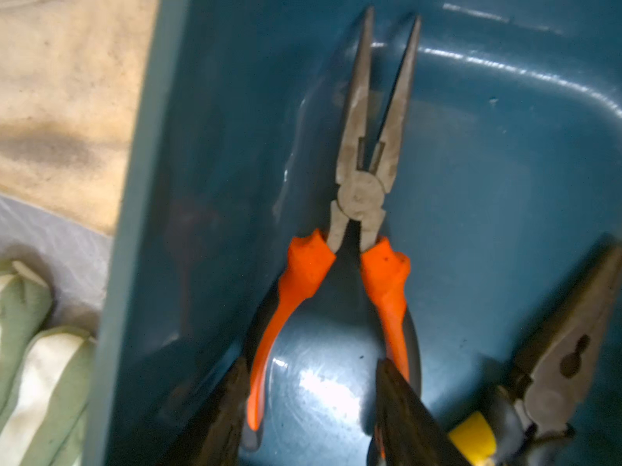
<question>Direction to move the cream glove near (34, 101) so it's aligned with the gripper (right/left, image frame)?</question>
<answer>Right</answer>
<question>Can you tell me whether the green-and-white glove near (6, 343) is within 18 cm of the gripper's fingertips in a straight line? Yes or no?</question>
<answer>Yes</answer>
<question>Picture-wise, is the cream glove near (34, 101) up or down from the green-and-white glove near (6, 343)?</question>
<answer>Up</answer>
